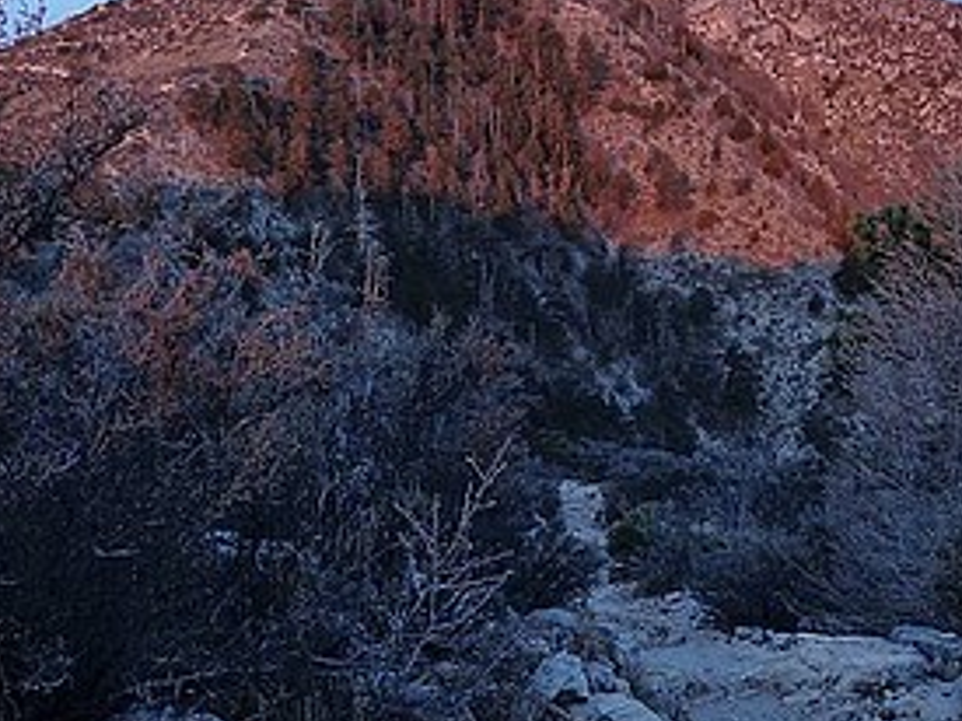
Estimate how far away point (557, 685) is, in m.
6.67
